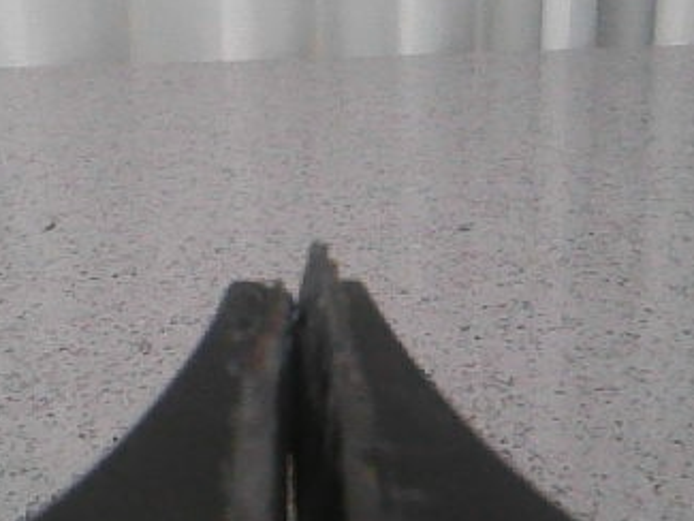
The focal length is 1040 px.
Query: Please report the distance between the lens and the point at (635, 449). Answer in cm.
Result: Approximately 30.9cm.
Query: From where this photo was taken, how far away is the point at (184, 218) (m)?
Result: Approximately 0.469m.
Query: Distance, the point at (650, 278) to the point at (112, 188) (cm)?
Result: Approximately 25.3cm.
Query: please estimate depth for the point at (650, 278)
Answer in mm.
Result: Approximately 410mm.
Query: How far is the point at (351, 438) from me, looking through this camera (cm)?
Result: Approximately 8.8cm.
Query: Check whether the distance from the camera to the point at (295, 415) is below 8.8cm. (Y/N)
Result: N.
